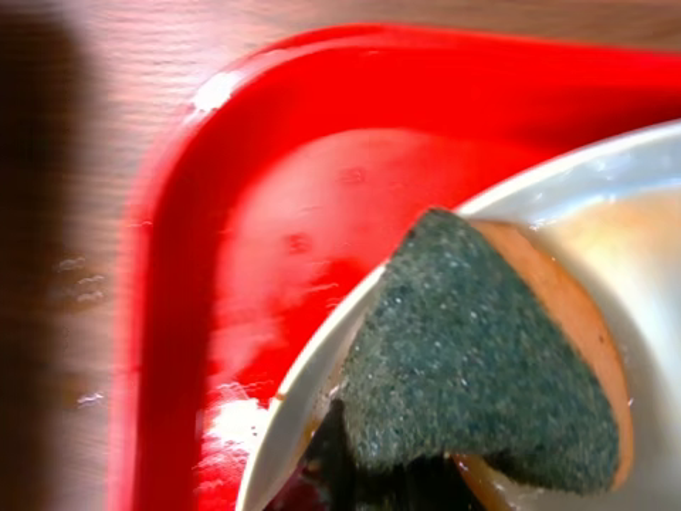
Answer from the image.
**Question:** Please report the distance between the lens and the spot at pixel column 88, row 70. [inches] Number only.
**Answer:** 4.5

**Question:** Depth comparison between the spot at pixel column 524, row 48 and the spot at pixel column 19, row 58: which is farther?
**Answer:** spot at pixel column 19, row 58

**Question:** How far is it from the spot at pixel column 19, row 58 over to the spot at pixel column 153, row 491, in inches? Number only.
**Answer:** 4.4

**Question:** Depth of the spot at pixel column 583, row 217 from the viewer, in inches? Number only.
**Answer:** 3.5

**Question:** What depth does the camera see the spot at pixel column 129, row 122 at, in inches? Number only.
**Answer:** 4.5

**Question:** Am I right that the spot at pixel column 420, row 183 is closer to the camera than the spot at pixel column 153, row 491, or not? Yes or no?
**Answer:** yes

